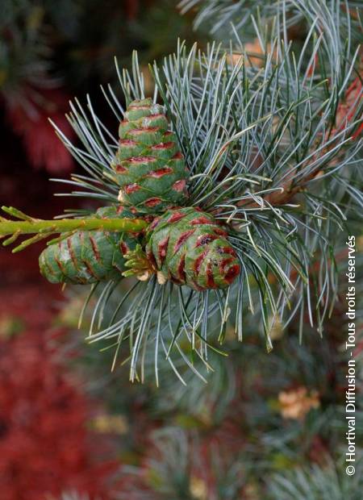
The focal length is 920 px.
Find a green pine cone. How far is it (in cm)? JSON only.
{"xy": [148, 161], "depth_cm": 40.3}
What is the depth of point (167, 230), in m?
0.391
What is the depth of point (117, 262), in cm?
40.8
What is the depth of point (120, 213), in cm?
42.3
